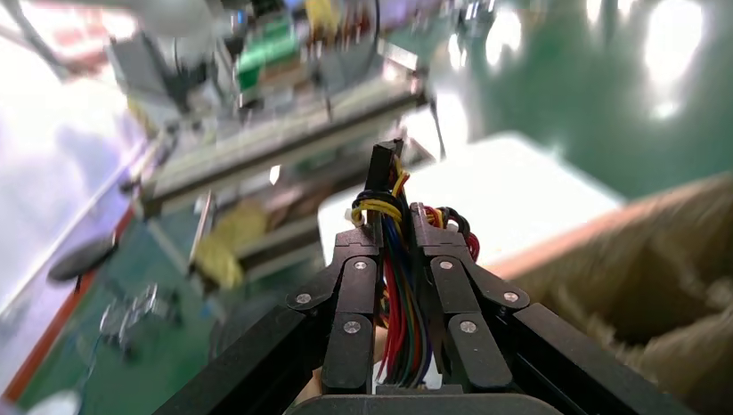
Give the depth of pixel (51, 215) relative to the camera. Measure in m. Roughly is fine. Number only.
2.53
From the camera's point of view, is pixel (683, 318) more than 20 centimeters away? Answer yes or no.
Yes.
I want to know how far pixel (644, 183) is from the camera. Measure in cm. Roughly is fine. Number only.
181
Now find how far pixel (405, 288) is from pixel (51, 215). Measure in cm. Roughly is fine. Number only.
317
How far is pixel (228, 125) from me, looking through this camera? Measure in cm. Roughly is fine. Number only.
159
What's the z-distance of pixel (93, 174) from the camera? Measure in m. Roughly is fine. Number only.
2.97
